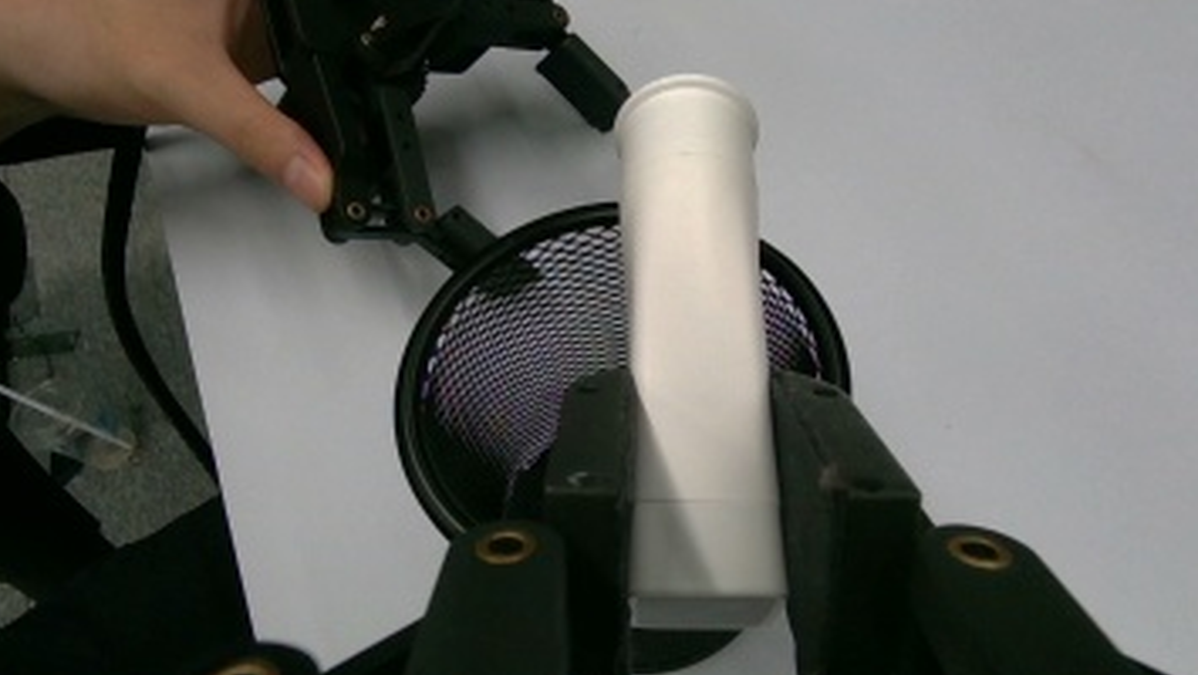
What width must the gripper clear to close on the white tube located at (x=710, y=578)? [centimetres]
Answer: 1.9 centimetres
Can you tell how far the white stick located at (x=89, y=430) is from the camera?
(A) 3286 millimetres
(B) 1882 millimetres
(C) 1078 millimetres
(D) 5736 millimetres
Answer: C
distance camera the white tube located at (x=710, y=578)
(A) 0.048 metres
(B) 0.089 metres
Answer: B
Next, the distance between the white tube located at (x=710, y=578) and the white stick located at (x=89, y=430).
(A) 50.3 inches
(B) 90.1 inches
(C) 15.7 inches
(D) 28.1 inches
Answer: A
